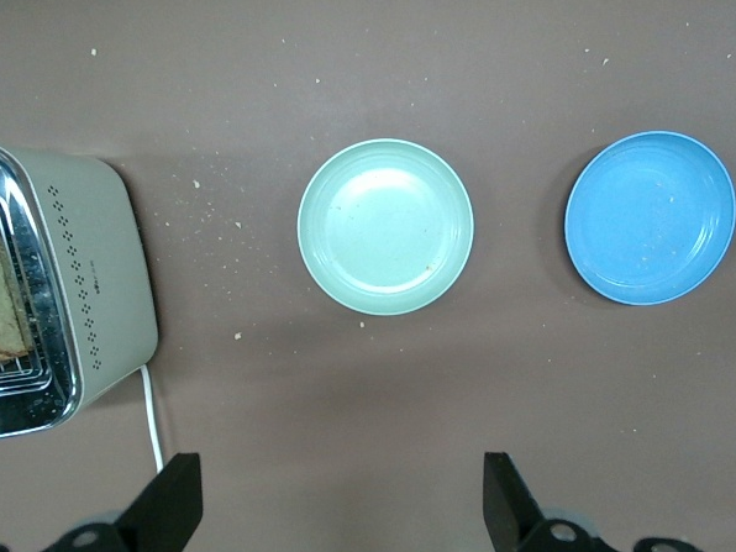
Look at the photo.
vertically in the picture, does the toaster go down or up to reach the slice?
Down.

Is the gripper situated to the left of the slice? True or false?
False.

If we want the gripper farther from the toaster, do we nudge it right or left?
Right.

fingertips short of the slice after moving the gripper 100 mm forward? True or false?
True.

